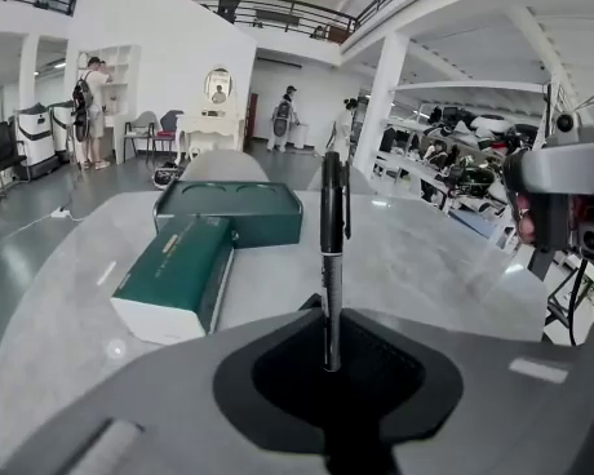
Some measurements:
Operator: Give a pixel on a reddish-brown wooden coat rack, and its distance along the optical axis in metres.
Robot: Not in the image.
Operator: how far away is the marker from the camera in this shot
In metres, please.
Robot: 0.10
